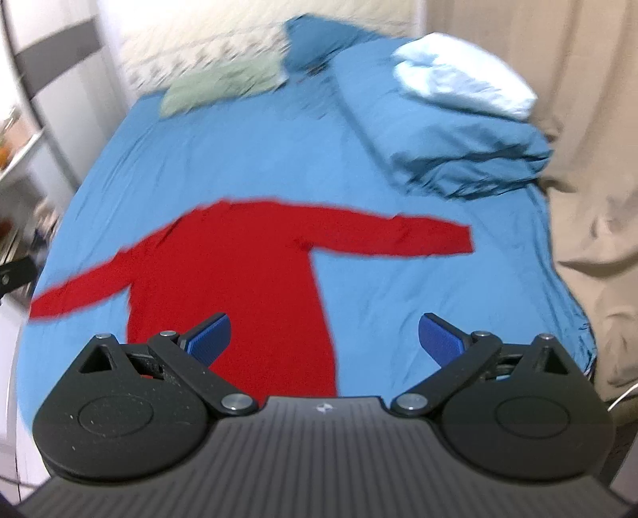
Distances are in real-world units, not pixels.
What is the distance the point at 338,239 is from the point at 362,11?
1438mm

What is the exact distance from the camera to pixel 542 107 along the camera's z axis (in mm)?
707

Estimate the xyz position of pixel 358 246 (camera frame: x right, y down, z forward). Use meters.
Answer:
(0.081, -0.015, 0.690)

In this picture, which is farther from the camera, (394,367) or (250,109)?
(250,109)

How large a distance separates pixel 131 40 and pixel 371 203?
1737 mm

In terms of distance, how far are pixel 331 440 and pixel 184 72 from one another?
1.894m

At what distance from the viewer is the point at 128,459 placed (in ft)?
0.116

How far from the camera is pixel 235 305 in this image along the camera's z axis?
613 mm

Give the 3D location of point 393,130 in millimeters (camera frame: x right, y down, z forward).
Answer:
(191, -336, 758)

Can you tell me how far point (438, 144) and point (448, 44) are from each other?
13.44 inches

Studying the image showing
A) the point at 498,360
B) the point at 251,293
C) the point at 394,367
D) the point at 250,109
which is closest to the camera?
the point at 498,360

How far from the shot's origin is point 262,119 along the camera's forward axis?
3.834 feet

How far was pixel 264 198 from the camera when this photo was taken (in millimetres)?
829

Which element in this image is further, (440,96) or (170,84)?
(170,84)

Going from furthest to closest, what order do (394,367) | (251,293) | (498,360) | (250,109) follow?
(250,109)
(251,293)
(394,367)
(498,360)

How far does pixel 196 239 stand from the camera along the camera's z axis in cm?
74.0

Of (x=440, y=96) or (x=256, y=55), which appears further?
(x=256, y=55)

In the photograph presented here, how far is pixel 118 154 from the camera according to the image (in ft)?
3.596

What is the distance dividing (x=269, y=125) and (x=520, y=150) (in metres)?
0.933

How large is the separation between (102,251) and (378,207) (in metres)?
0.829

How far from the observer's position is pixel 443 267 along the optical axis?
0.640 meters

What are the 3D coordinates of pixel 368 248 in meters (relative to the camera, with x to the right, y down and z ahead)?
(0.102, -0.010, 0.683)

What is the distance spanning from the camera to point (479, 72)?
0.608 metres
